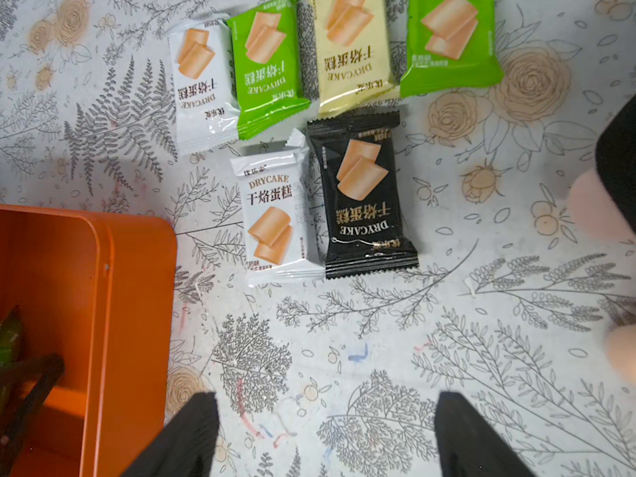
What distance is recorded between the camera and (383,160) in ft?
0.608

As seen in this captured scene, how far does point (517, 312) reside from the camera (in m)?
0.179

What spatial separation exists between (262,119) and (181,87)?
6.8 centimetres

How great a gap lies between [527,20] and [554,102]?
0.148 feet

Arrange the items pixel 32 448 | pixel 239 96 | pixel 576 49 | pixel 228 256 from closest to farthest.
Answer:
pixel 576 49, pixel 239 96, pixel 228 256, pixel 32 448

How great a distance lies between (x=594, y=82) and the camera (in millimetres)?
166

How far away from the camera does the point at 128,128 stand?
271 millimetres

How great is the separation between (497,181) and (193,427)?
0.175 metres

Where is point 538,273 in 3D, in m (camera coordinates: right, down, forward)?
(0.115, 0.016, 0.176)

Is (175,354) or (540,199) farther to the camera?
(175,354)

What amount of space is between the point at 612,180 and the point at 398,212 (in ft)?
0.299

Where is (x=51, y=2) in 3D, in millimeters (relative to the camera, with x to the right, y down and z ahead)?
(-243, -201, 303)

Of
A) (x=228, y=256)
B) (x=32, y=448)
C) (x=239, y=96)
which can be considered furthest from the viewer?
(x=32, y=448)

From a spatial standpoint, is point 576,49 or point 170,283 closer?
point 576,49

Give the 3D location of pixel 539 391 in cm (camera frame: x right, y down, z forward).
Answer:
(11.4, 7.3, 17.7)

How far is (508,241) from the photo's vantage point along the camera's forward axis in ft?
0.592

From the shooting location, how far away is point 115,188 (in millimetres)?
275

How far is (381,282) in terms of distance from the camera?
0.667ft

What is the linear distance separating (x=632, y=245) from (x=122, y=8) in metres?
0.379

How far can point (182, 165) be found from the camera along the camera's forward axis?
253 mm

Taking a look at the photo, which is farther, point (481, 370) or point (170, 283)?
point (170, 283)

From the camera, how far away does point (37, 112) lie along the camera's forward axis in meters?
0.308

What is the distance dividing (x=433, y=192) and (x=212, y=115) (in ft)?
0.501
